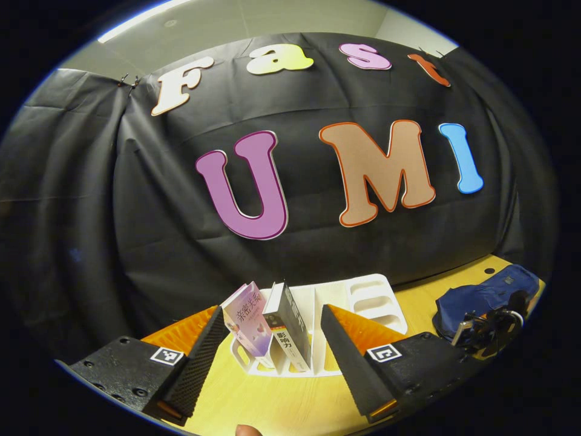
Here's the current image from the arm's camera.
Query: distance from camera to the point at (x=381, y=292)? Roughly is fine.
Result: 41cm
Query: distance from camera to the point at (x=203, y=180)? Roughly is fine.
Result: 59cm
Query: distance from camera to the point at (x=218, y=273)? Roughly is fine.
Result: 66cm
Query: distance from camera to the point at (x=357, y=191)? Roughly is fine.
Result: 53cm
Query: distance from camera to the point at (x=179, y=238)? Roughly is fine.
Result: 61cm
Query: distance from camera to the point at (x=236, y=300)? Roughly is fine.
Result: 38cm
